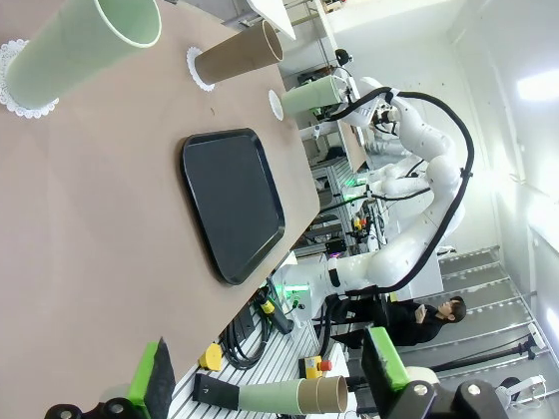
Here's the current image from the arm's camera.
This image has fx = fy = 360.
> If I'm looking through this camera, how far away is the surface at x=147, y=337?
39.7 cm
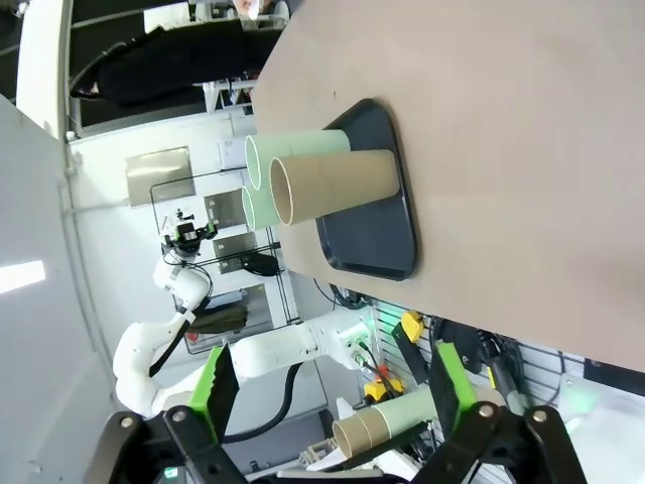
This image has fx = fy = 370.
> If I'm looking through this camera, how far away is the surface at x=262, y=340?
90.8 cm
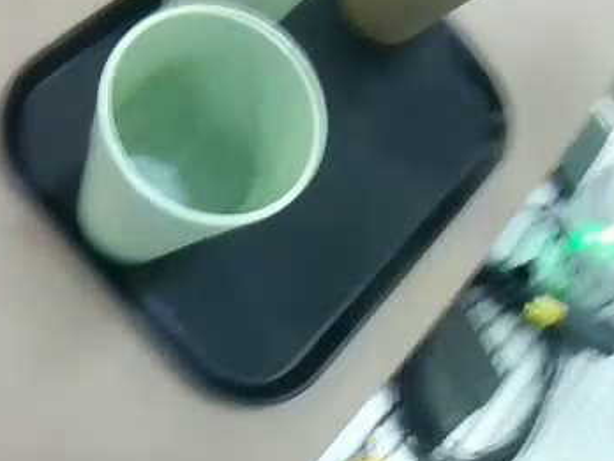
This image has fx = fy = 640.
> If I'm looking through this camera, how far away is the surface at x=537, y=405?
68.5 cm
